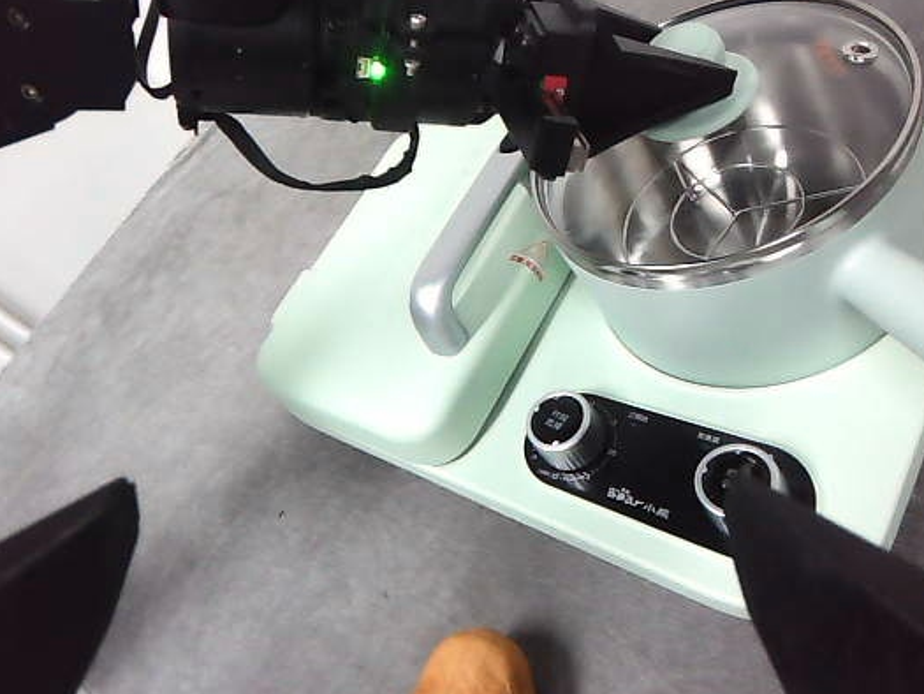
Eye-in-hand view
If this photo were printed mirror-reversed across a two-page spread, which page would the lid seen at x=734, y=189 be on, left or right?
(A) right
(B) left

(B) left

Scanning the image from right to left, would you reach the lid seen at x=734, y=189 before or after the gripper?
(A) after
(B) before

(B) before

